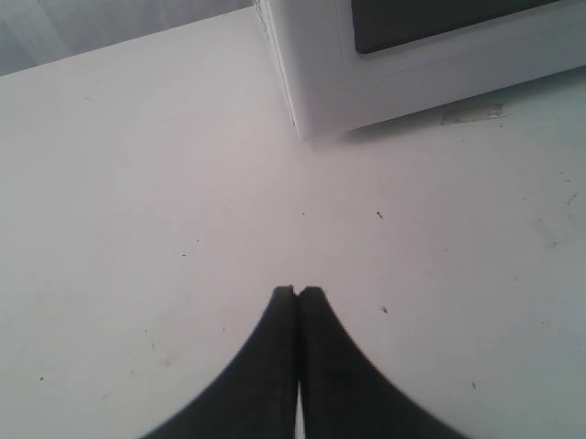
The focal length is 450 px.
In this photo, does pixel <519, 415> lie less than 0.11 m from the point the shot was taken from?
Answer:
no
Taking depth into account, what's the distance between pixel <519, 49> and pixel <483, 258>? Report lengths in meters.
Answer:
0.174
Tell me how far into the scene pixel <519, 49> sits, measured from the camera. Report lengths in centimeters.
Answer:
34.1
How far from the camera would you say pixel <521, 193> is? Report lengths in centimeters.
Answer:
30.2
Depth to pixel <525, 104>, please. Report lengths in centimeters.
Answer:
37.5
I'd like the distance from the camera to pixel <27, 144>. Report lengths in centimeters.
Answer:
49.0
